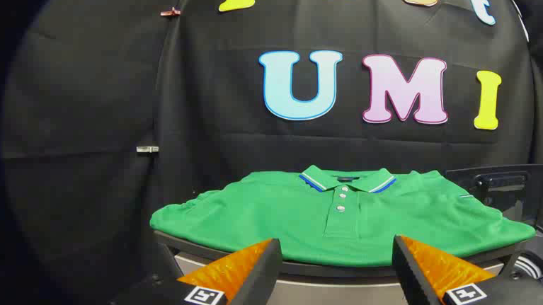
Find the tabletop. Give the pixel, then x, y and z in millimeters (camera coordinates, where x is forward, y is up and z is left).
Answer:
(334,269), at (176, -119, -48)

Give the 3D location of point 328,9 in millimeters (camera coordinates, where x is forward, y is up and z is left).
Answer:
(801, 708, -194)

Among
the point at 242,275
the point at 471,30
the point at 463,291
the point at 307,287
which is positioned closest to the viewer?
the point at 463,291

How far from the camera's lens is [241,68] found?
937 mm

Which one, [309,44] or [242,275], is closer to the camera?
[242,275]

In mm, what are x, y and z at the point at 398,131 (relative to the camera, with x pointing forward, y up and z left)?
(821, 97, -500)

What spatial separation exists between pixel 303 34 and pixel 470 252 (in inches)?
38.85

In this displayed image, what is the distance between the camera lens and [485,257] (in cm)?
13.1

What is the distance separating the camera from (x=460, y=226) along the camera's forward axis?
0.574 feet

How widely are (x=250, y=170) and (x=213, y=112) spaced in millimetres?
334

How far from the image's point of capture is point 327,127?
897 mm

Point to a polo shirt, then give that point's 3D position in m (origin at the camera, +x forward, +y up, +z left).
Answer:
[340,221], at (0.238, -0.088, -0.073)

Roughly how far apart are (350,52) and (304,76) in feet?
0.719

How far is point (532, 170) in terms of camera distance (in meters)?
0.312

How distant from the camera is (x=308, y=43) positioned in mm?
852

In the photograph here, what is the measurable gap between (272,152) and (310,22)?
2.159 feet

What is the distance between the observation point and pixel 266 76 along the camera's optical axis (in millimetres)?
917

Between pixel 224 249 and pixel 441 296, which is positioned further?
pixel 224 249

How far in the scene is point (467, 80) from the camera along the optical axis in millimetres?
682

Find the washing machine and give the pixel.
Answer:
[542, 266]
